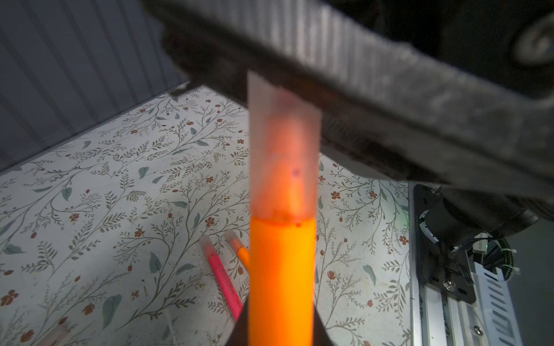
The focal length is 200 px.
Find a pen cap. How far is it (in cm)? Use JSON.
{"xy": [231, 238], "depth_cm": 30.4}
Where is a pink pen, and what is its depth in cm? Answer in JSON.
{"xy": [222, 278], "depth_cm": 25.9}
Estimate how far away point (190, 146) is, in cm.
44.8
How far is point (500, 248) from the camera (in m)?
0.326
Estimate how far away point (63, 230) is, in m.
0.298
